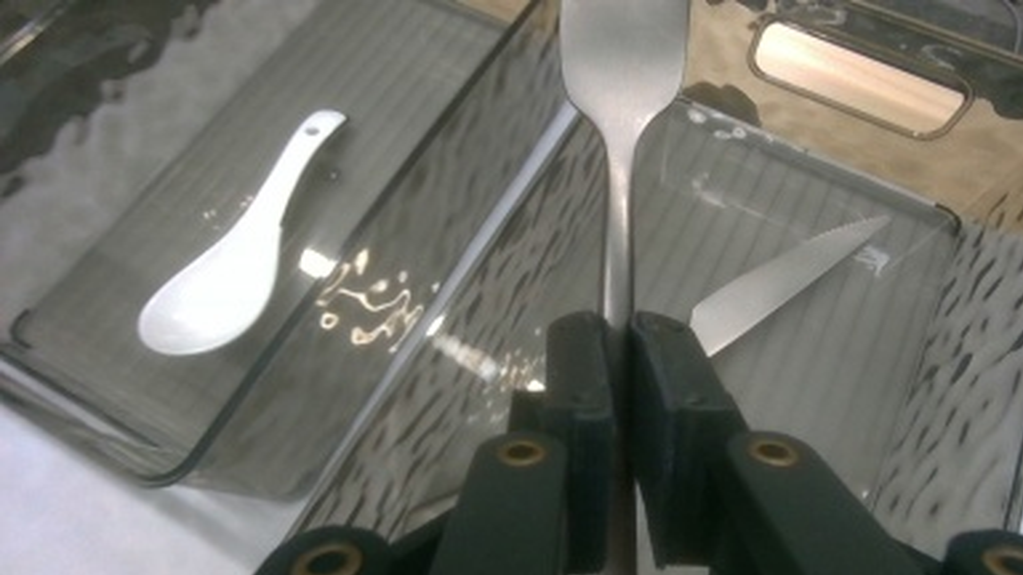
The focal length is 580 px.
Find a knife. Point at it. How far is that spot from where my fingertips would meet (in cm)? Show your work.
Where the fingertips would meet: at (609, 353), depth: about 11.2 cm
Knife: at (784, 283), depth: about 24.3 cm
Forward = object depth - fingertip depth = 24.3 - 11.2 = 13.1 cm
Right of the fingertips: about 8.4 cm
Down from the fingertips: about -2.2 cm
Total distance = sqrt(forward^2 + right^2 + down^2) = sqrt(13.1^2 + 8.4^2 + (-2.2)^2) = 15.7 cm
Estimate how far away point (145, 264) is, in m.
0.25
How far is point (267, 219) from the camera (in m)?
0.24
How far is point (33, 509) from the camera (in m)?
0.21
